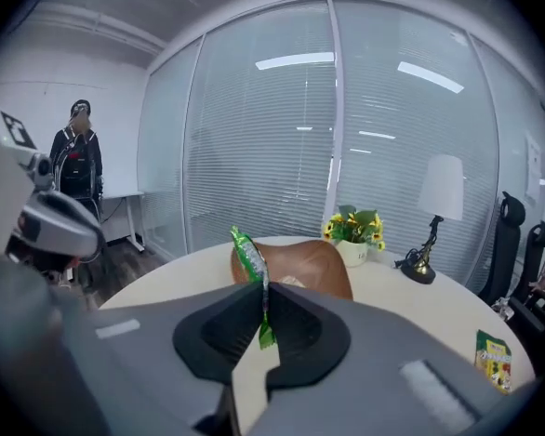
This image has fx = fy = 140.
If you measured straight from the bowl located at (x=316, y=259) to the spot at (x=296, y=178) with a ruler, what would you get? Reply in plain English. 18.8 inches
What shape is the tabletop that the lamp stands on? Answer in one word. Round
Which one is more in the foreground, the bowl located at (x=316, y=259) or the spot at (x=161, y=248)? Reply in plain English. The bowl located at (x=316, y=259) is in front.
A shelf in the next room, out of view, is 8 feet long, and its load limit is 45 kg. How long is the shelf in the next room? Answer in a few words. 8 feet
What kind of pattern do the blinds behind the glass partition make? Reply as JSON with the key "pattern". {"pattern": "horizontal stripes"}
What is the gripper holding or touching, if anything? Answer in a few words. a green wrapped packet
Guess how far the spot at (x=270, y=199) is from the lens. Reply in plain English. Looks like 30.6 inches.
